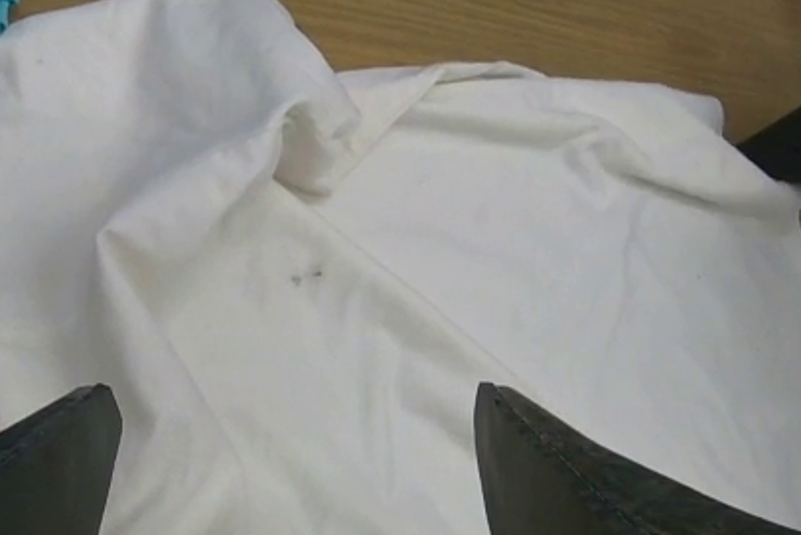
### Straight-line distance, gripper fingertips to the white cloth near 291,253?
21.6 centimeters

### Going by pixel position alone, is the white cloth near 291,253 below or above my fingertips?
above

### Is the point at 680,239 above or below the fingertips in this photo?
above

